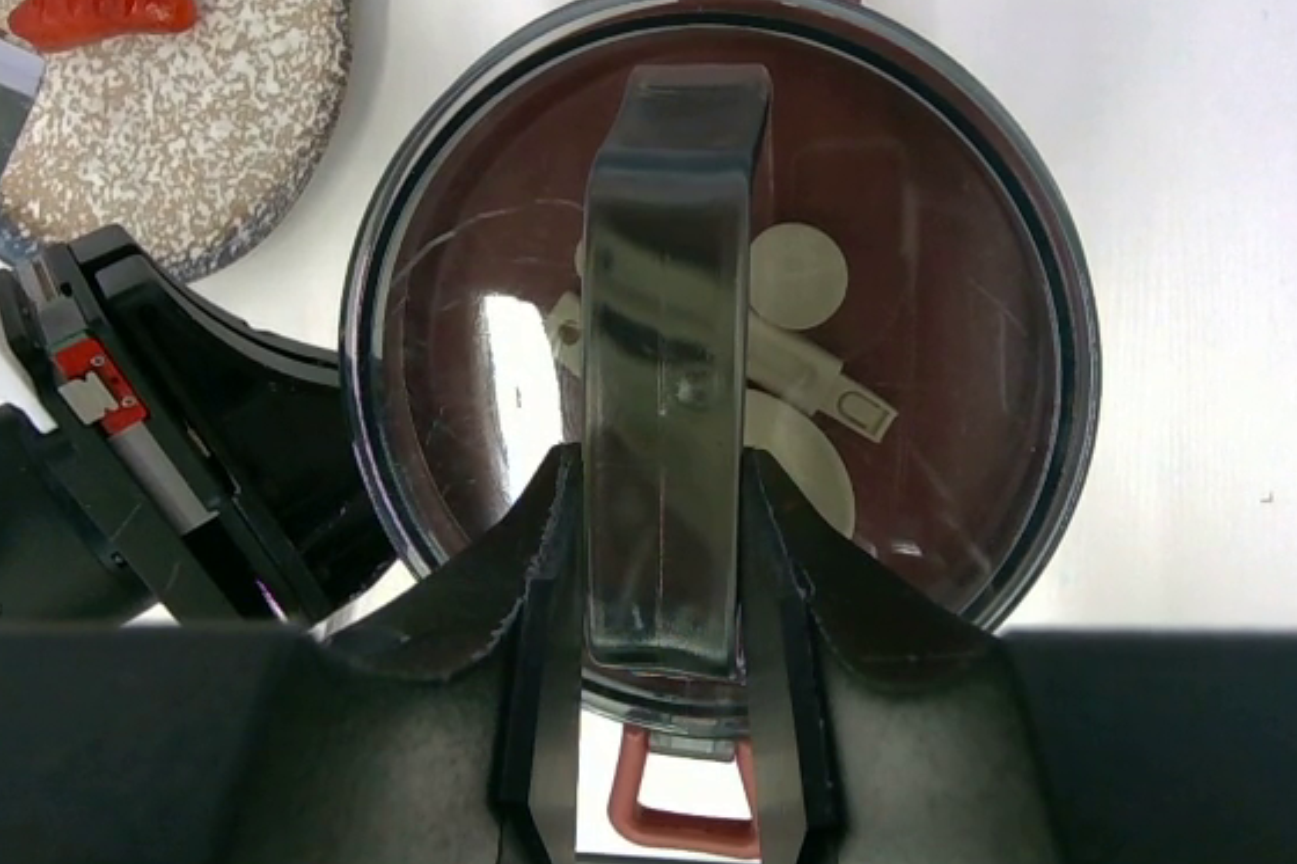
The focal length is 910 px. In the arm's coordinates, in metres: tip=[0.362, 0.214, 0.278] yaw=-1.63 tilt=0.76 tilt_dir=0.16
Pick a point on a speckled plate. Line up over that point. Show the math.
Speckled plate: at (188, 140)
Spot straight below the gripper: (667, 471)
Error right in the image: about -0.294 m
Error up in the image: about 0.086 m
Image right, in the arm's axes = (cos(yaw), sin(yaw)) = (cos(-1.63), sin(-1.63)) = (-0.059, -0.998)
Image up, in the arm's axes = (-sin(yaw), cos(yaw)) = (0.998, -0.059)
Move = error right * image right + error up * image up = -0.294 * (-0.059, -0.998) + 0.086 * (0.998, -0.059) = (0.103, 0.288) m
New position = tip + move = (0.362, 0.214) + (0.103, 0.288) = (0.465, 0.502) m
Distance to move = sqrt(0.103^2 + 0.288^2) = 0.306 m
Lined up before the move (within 0.02 m)? 0.306 >= 0.02, so no
